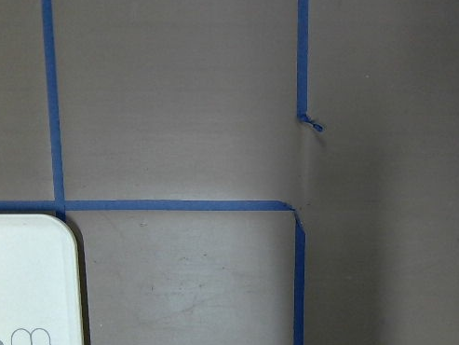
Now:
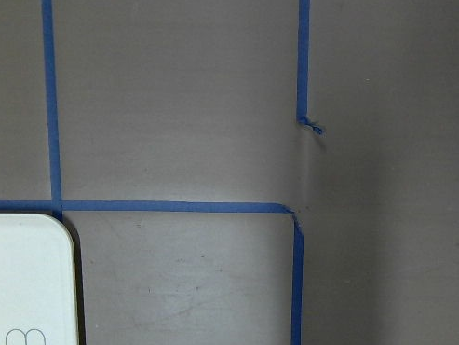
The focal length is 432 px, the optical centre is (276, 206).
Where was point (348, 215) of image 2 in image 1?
[349, 212]
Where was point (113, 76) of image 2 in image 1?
[113, 77]
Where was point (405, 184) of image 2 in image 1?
[405, 180]
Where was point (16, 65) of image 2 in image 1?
[17, 67]
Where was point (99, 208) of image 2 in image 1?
[101, 208]
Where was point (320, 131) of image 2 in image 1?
[320, 129]
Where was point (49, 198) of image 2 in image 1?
[52, 198]
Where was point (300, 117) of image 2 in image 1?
[300, 115]
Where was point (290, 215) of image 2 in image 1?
[291, 213]
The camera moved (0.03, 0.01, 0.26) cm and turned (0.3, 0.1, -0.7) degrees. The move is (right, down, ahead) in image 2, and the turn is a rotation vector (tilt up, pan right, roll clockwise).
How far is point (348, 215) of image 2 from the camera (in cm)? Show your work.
Match in image 1: (349, 212)
Lens distortion: small
Corrected for the turn = (349, 212) rotated by (-0.3, -0.1, 0.7) degrees = (348, 215)
Parallax in x = 348 − 348 = 0 px, too small to triangulate
Depth by eye ≈ 42.7 cm
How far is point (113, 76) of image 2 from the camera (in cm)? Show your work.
Match in image 1: (113, 77)
Lens distortion: small
Corrected for the turn = (113, 77) rotated by (-0.3, -0.1, 0.7) degrees = (114, 77)
Parallax in x = 114 − 113 = 1 px, too small to triangulate
Depth by eye ≈ 40.9 cm
